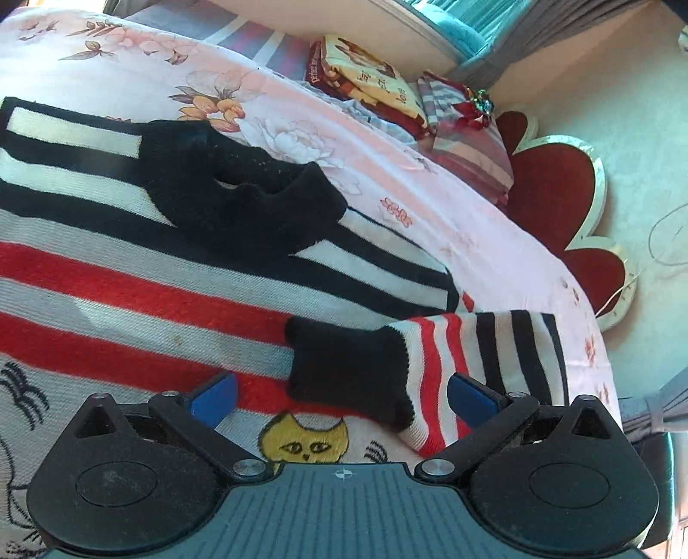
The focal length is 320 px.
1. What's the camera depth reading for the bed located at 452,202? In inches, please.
15.0 inches
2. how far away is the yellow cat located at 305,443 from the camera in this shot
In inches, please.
5.6 inches
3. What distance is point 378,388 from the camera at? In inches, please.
6.6 inches
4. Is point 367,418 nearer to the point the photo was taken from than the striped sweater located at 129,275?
no
